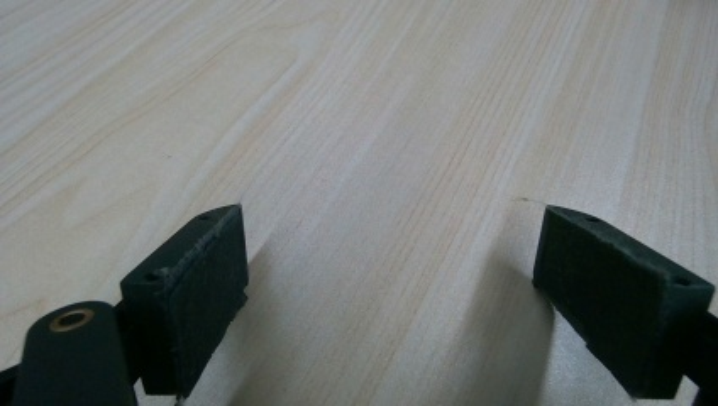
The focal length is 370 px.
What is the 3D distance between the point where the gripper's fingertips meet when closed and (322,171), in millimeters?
28

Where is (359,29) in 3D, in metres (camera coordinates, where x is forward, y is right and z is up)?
(0.153, 0.000, 0.072)

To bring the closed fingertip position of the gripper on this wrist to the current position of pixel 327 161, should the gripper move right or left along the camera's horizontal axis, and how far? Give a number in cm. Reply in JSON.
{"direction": "left", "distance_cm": 2.0}

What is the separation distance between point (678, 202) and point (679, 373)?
76mm

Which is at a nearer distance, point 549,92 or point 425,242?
point 425,242

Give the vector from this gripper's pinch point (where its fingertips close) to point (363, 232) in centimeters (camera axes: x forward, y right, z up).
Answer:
(-0.4, -0.8, -0.1)

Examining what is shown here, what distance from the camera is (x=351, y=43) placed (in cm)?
14.9

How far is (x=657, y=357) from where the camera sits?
0.203 feet

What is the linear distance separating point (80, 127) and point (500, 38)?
6.42 inches

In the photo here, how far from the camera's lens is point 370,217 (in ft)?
0.37

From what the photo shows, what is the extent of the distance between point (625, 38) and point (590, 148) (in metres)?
0.07

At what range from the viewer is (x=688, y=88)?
13.8 centimetres

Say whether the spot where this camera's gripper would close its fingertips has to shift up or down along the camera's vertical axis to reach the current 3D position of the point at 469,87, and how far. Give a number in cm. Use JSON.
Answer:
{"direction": "up", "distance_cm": 5.1}

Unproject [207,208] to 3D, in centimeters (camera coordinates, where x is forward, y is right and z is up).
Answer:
(11.3, -4.7, -0.2)

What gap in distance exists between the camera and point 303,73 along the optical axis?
0.14 meters

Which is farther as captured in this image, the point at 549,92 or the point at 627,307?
the point at 549,92

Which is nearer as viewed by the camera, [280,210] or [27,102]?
[280,210]

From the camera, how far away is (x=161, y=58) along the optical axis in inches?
5.67

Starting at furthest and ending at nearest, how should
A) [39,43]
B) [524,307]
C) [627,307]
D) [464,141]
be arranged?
[39,43], [464,141], [524,307], [627,307]

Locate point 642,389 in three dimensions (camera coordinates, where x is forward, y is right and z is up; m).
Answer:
(0.064, 0.050, -0.033)

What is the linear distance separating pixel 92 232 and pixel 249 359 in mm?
63

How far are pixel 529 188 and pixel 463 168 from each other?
0.02m

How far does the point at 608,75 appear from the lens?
14.1 cm

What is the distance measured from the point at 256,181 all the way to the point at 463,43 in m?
0.10

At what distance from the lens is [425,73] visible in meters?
0.14

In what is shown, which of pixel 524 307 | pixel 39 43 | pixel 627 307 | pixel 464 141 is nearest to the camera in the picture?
pixel 627 307

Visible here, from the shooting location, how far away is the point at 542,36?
15.2cm
